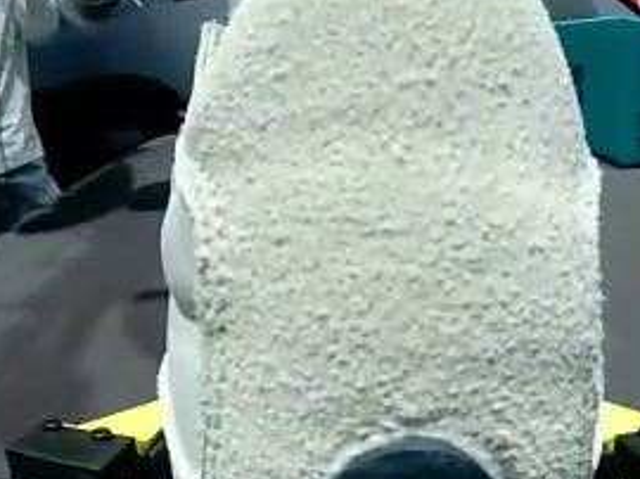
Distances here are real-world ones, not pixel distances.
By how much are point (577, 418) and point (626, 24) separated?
42.7 centimetres

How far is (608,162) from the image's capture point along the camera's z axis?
0.421m

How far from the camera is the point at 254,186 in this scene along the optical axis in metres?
0.062

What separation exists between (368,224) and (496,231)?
0.63 inches

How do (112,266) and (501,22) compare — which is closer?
(501,22)

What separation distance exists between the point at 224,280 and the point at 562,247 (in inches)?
1.72

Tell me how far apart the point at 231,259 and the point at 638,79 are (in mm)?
445

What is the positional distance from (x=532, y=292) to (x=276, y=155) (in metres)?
0.037

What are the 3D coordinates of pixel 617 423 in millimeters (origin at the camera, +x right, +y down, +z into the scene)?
(58, 38, 83)

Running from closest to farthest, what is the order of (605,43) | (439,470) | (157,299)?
(439,470)
(157,299)
(605,43)

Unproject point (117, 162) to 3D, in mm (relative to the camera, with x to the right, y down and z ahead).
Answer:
(-325, -119, 751)

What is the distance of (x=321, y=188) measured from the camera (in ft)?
0.199

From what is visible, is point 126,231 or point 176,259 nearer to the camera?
point 176,259

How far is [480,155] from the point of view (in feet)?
0.197

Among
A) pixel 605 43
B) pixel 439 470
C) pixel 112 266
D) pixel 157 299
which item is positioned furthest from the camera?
pixel 605 43

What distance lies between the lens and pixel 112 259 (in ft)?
1.088

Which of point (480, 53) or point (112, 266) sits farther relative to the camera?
point (112, 266)

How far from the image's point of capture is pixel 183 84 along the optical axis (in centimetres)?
254.0

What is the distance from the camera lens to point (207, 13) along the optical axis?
95.57 inches

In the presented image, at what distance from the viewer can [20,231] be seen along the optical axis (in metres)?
0.435

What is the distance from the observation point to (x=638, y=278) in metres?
0.211

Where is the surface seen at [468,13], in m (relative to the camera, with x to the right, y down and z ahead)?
(0.019, -0.030, 0.060)

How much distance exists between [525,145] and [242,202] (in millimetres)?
37
